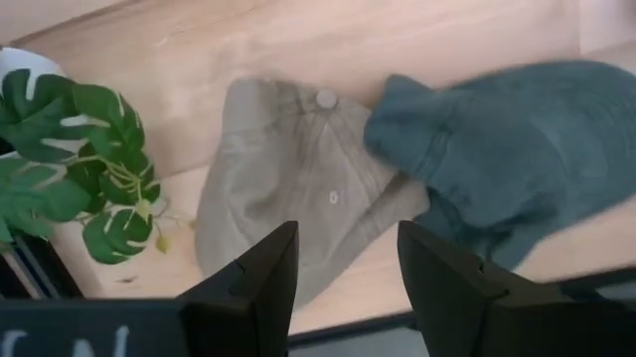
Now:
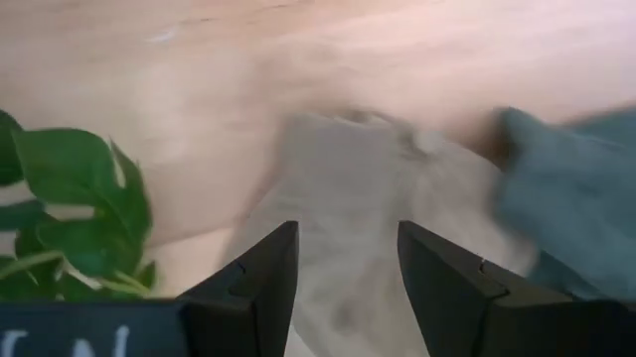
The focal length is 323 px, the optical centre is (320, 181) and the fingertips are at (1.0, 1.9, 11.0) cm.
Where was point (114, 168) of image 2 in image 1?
[119, 106]
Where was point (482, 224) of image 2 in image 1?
[362, 155]
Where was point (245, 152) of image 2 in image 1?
[213, 114]
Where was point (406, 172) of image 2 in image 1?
[315, 121]
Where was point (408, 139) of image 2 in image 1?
[314, 98]
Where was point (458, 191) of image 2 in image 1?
[348, 133]
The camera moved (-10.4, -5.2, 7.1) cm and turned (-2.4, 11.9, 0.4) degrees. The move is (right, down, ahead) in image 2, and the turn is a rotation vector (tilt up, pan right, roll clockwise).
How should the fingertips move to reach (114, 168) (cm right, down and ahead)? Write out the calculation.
In image 1: (119, 106)
Lens distortion: small
Without the rotation = (119, 106) rotated by (2.4, -11.9, -0.4) degrees = (6, 79)
Parallax in x = 6 - 114 = -108 px
Pixels from centre = 6 - 320 = -314 px
Depth = (focal length * move right - pixels from centre * move ahead) / parallax = (323 * (-10.4) - (-314) * 7.1) / (-108) = (-3359.2 - (-2229.4)) / (-108) = -1129.8 / (-108) = 10.5 cm
Right of the camera = (x - centre x) * depth / focal length = (114 - 320) * 10.5 / 323 = -6.7 cm
Down from the camera = (y - centre y) * depth / focal length = (168 - 181) * 10.5 / 323 = -0.4 cm
From the fingertips = (right, down, depth) - fingertips = (-6.7, -0.4, 10.5) - (1.0, 1.9, 11.0) = (-7.7, -2.3, -0.5) cm
Between the fingers? no
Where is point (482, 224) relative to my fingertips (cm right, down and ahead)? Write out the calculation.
In image 1: (362, 155)
Lens distortion: small
Without the rotation = (362, 155) rotated by (2.4, -11.9, -0.4) degrees = (294, 141)
Parallax in x = 294 - 482 = -188 px
Pixels from centre = 294 - 320 = -26 px
Depth = (focal length * move right - pixels from centre * move ahead) / parallax = (323 * (-10.4) - (-26) * 7.1) / (-188) = (-3359.2 - (-184.6)) / (-188) = -3174.6 / (-188) = 16.9 cm
Right of the camera = (x - centre x) * depth / focal length = (482 - 320) * 16.9 / 323 = 8.5 cm
Down from the camera = (y - centre y) * depth / focal length = (224 - 181) * 16.9 / 323 = 2.2 cm
From the fingertips = (right, down, depth) - fingertips = (8.5, 2.2, 16.9) - (1.0, 1.9, 11.0) = (7.5, 0.3, 5.9) cm
Between the fingers? no
